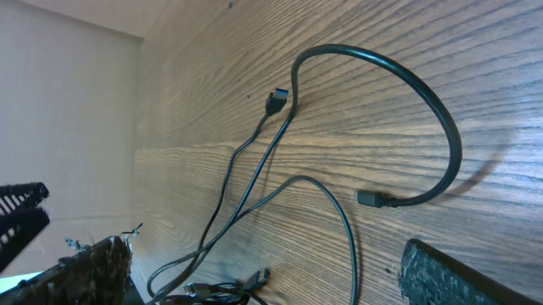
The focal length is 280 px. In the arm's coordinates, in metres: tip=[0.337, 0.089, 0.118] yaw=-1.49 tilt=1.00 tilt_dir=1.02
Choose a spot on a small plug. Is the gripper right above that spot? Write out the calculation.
Small plug: at (276, 101)
Where the gripper would land: (428, 217)
Gap right in the picture ≈ -0.117 m
Gap up in the picture ≈ 0.095 m
Picture right, in the arm's axes = (cos(yaw), sin(yaw)) = (cos(-1.49), sin(-1.49)) = (0.081, -0.997)
Picture up, in the arm's axes = (-sin(yaw), cos(yaw)) = (0.997, 0.081)
Move = gap right * picture right + gap up * picture up = -0.117 * (0.081, -0.997) + 0.095 * (0.997, 0.081) = (0.085, 0.124) m
New position = tip + move = (0.337, 0.089) + (0.085, 0.124) = (0.422, 0.213) m
Length of the move = sqrt(0.085^2 + 0.124^2) = 0.150 m
Lined up (within 0.02 m)? 0.150 >= 0.02, so no
